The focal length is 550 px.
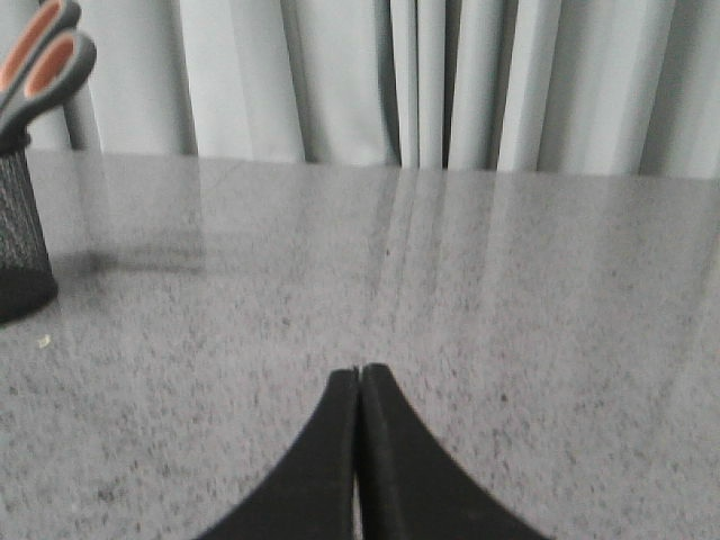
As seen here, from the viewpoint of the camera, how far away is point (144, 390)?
0.854 ft

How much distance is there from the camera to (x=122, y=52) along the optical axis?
0.630 meters

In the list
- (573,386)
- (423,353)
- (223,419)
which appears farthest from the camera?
(423,353)

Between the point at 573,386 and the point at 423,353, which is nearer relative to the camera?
the point at 573,386

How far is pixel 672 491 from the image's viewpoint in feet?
0.704

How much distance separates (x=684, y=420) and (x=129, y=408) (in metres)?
0.251

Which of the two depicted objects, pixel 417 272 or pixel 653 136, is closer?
pixel 417 272

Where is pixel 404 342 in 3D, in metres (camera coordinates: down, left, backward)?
(0.047, -0.022, -0.304)

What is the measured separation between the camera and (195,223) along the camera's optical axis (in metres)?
0.465

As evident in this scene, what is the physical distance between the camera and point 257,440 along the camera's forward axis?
0.766 ft

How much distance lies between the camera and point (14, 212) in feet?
1.006

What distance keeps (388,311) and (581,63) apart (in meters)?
0.433

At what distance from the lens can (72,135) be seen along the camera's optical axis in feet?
2.270

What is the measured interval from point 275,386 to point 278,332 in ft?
0.160

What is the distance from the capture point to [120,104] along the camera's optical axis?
653 mm

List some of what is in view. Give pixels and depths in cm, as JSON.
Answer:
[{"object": "bucket", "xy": [20, 253], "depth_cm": 31.7}]

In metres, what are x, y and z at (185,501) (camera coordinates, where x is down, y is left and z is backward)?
(0.089, 0.066, -0.204)

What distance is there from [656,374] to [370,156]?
18.62 inches
